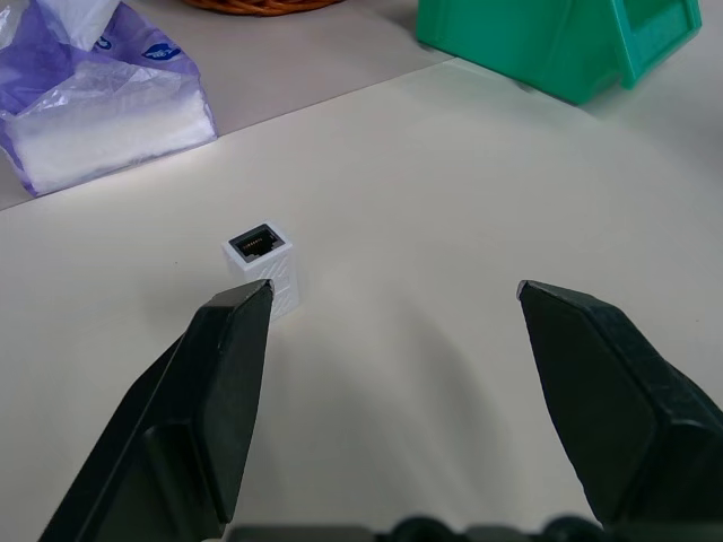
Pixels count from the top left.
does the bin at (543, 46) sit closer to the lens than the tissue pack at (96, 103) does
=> No
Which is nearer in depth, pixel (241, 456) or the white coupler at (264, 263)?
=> Pixel (241, 456)
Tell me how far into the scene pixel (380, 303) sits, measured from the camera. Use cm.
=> 16.9 cm
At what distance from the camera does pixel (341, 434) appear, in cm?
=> 13.4 cm
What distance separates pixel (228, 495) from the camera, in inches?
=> 2.7 in
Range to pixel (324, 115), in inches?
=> 10.3 in
